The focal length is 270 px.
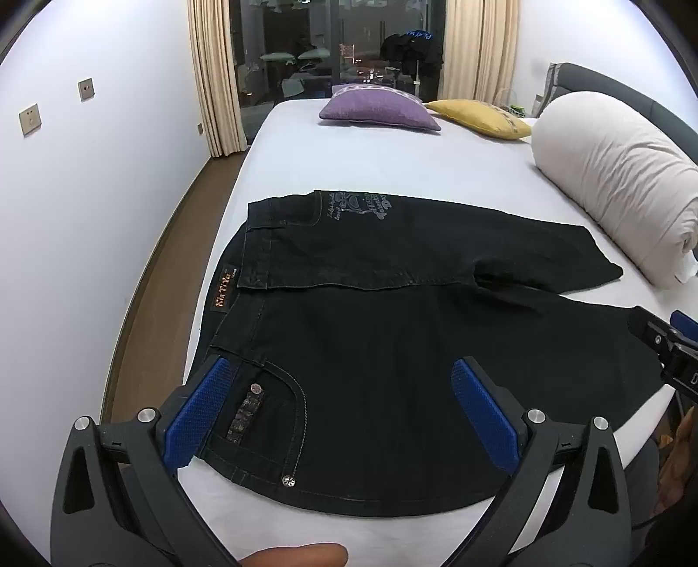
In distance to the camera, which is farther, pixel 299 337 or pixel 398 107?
pixel 398 107

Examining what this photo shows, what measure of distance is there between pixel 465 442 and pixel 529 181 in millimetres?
836

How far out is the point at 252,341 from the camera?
28.8cm

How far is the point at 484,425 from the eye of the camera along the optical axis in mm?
84

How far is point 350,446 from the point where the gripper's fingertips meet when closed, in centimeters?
15.2

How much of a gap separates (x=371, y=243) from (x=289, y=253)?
121 millimetres

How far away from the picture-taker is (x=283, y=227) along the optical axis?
1.319 feet

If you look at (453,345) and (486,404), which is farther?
(453,345)

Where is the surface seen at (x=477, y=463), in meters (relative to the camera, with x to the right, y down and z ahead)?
(0.134, 0.182, 0.205)

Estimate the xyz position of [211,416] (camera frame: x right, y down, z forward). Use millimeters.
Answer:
(-56, 54, 92)

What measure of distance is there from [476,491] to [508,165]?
0.95 m

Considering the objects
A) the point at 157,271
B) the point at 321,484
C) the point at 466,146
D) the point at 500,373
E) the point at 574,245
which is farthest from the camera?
the point at 157,271

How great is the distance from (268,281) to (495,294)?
0.31 metres

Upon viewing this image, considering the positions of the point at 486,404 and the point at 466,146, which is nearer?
the point at 486,404

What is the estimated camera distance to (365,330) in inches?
12.08

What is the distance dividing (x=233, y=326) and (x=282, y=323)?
0.06 meters

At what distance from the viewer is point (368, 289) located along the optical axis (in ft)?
1.13

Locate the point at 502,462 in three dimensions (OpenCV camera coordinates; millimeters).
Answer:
(54, 61, 65)

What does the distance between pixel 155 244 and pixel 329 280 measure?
160.0cm

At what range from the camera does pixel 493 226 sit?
1.496ft

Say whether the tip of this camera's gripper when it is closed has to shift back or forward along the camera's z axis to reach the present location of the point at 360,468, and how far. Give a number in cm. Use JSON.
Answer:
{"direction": "forward", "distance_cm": 8.0}

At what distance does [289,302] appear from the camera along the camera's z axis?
1.066ft

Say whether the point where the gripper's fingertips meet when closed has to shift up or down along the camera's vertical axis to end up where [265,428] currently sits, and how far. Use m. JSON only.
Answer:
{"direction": "down", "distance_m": 0.105}

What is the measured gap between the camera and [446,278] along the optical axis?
1.182 feet

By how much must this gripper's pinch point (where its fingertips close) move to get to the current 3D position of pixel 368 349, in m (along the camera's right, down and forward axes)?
(0.025, 0.036, 0.162)

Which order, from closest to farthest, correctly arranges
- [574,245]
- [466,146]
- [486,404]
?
[486,404], [574,245], [466,146]

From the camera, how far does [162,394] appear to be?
2.919 feet
